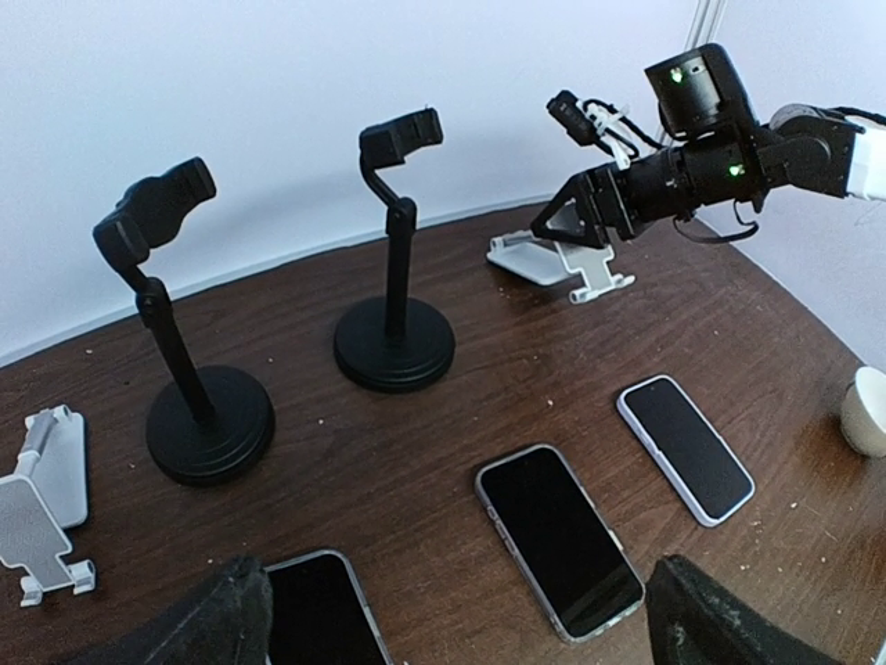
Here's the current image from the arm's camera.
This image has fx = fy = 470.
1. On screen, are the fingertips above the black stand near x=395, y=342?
No.
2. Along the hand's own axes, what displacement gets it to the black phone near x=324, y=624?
Head 8.5 cm to the left, 17.7 cm down and 9.3 cm forward.
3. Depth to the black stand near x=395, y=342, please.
Approximately 41.4 cm.
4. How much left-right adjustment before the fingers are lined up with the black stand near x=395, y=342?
That's 5.8 cm to the left.
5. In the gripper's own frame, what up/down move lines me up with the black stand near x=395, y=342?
The gripper's vertical error to the black stand near x=395, y=342, expressed in its own frame, is 8.1 cm down.
